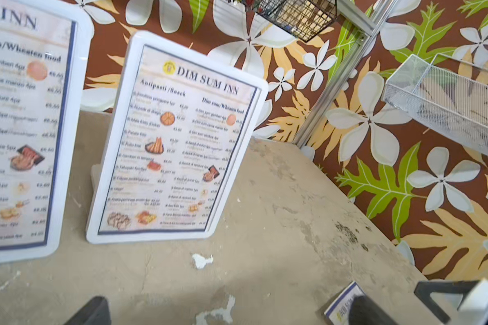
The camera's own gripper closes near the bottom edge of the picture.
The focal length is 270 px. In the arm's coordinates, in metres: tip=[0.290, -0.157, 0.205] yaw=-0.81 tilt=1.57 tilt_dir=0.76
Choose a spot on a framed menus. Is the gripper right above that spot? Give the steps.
Framed menus: pixel (188, 101)
Where the gripper would land: below the image
Gap right in the image ≈ -0.045 m
Gap up in the image ≈ 0.225 m
Image right, in the arm's axes = (cos(yaw), sin(yaw)) = (cos(-0.81), sin(-0.81)) = (0.689, -0.724)
Image up, in the arm's axes = (-sin(yaw), cos(yaw)) = (0.724, 0.689)
Move = gap right × image right + gap up × image up = -0.045 × (0.689, -0.724) + 0.225 × (0.724, 0.689) = (0.132, 0.188) m
New position = tip + move = (0.290, -0.157) + (0.132, 0.188) = (0.422, 0.031) m
Distance to move = √(0.132² + 0.188²) = 0.230 m
Lined up (within 0.02 m)? 0.230 ≥ 0.02, so no
